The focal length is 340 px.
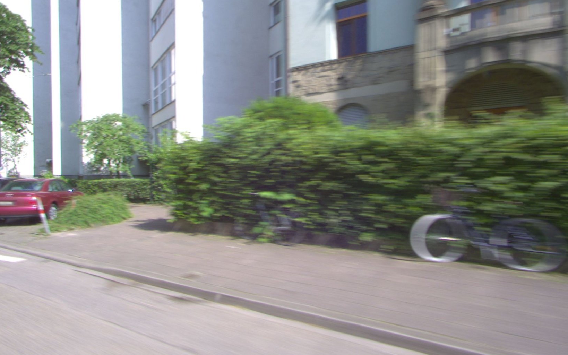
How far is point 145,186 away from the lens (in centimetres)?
1591

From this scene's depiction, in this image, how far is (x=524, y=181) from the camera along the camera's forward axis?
4.92 m

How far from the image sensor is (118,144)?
18173 mm

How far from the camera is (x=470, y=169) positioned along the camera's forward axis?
17.1 feet

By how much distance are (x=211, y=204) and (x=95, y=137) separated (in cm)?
1336

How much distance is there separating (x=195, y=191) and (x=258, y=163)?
193 centimetres

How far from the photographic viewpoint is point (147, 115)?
75.2 feet

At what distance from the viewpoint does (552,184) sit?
4656 millimetres

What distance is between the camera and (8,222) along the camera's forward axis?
10711mm

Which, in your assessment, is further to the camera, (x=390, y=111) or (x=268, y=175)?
(x=390, y=111)

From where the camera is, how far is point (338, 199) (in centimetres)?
633

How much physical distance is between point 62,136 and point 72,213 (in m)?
19.0

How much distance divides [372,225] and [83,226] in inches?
309

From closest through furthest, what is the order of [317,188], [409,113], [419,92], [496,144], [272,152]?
[496,144] → [317,188] → [272,152] → [419,92] → [409,113]

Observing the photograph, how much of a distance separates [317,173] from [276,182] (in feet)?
2.92

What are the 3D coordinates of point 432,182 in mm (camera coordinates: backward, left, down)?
(-5560, -2374, 69)

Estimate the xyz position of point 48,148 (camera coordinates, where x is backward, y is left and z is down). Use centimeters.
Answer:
(-3026, 2165, -259)

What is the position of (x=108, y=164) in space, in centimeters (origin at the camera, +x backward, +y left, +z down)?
(-1767, 933, -65)

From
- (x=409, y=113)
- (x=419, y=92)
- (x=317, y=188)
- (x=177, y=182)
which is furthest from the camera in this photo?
(x=409, y=113)

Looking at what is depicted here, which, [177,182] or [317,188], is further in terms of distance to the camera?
[177,182]

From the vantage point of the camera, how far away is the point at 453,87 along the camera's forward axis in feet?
29.7

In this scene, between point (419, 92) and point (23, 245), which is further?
point (419, 92)

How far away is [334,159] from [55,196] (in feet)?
31.8
